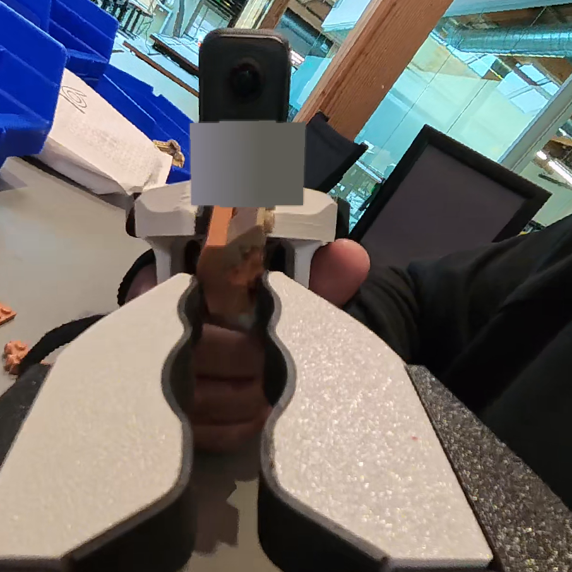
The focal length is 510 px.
The photo places point <527, 530> at a depth of 6.8cm.
The grey desk at <17, 227> lies at roughly 32.3cm from the camera.
Between point <284, 49> and point <441, 205>, the one more in the foreground is point <284, 49>.
Measured point to point, point <375, 149> and the grey desk at <17, 227> are 450.9cm apart.
Of point <483, 261> and point <375, 149>, the more remote from the camera is point <375, 149>.
From where the picture was taken, point <112, 113> is about 52.0cm away.
From the viewpoint of this photo, point <458, 173> is 92.7cm away.
